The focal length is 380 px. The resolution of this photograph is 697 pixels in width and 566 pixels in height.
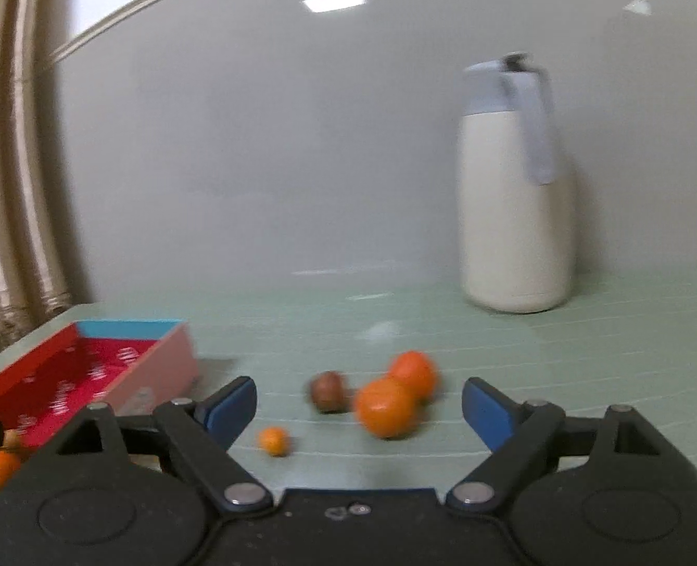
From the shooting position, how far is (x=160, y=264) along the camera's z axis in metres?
0.625

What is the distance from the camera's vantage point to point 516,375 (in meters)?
0.283

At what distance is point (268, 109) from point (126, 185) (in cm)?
30.6

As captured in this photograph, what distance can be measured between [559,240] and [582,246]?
0.483 ft

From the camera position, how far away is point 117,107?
1.813ft

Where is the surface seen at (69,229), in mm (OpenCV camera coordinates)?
(-589, -115, 658)

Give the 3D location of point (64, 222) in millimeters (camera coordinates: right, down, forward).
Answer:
(-599, -130, 650)

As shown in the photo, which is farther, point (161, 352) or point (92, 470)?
point (161, 352)

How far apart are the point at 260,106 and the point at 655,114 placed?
0.565m

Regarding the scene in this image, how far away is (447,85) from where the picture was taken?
441 mm

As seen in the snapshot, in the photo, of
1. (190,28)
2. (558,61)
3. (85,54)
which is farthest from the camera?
(85,54)

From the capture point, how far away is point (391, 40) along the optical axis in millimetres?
437

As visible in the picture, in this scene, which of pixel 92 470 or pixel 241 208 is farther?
pixel 241 208

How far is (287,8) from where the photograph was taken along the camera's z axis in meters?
0.448

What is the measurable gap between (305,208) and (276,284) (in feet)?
0.414

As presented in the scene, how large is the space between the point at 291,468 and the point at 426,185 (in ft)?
1.269

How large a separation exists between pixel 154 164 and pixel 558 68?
24.65 inches

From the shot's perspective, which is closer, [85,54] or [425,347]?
[425,347]

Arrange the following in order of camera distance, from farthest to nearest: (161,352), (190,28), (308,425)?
(190,28) → (161,352) → (308,425)

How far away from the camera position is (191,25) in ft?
1.580

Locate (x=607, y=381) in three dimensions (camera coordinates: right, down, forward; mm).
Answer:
(203, 76, 247)

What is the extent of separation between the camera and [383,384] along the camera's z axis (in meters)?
0.242

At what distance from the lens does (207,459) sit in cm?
6.6
